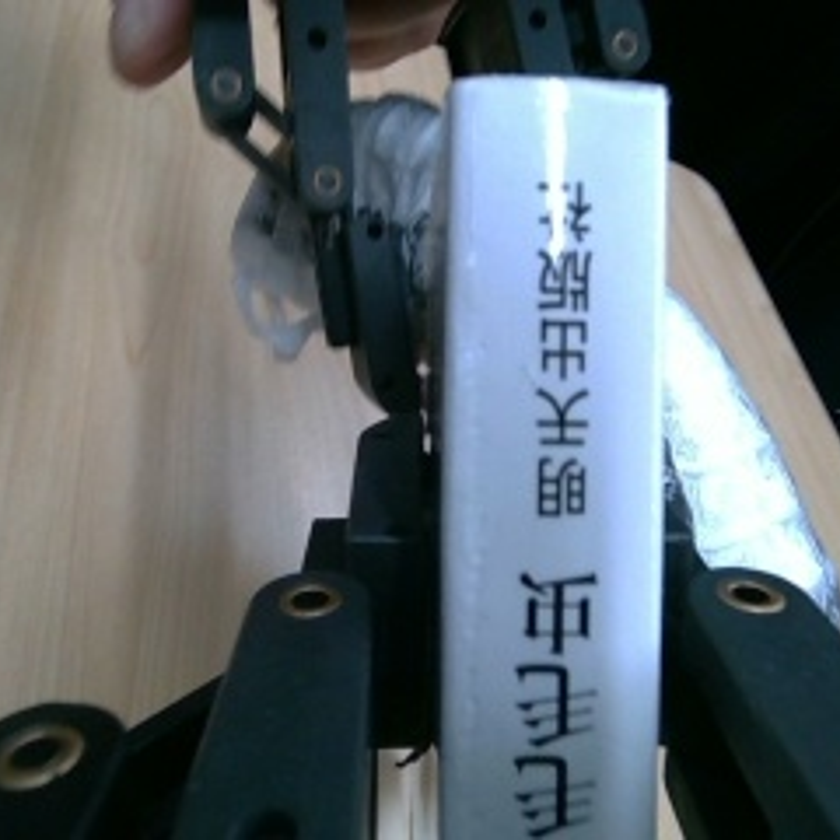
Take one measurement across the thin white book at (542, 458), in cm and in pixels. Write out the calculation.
True size ≈ 1.9 cm
Edge pixels: (444, 457), (664, 460)
Apparent size = √((664 − 444)² + (460 − 457)²) = 220 px
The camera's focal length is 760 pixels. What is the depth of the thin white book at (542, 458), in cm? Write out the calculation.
Distance = focal length × true size / apparent size = 760 × 1.9 / 220 = 6.6 cm
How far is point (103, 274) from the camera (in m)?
0.276
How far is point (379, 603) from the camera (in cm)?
7.9
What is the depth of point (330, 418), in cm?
29.7
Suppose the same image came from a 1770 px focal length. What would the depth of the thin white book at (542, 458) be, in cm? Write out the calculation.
Distance = focal length × true size / apparent size = 1770 × 1.9 / 220 = 15.3 cm
